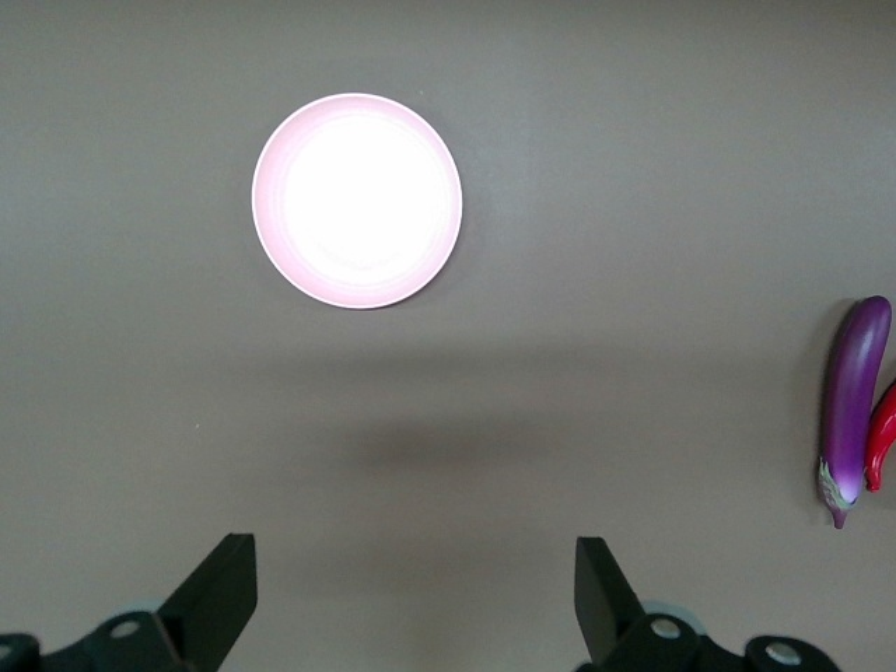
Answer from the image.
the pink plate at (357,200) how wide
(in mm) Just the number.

198

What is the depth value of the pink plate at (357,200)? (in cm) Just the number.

52.5

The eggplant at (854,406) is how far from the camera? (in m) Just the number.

0.545

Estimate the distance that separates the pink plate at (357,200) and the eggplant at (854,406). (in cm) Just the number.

53.9

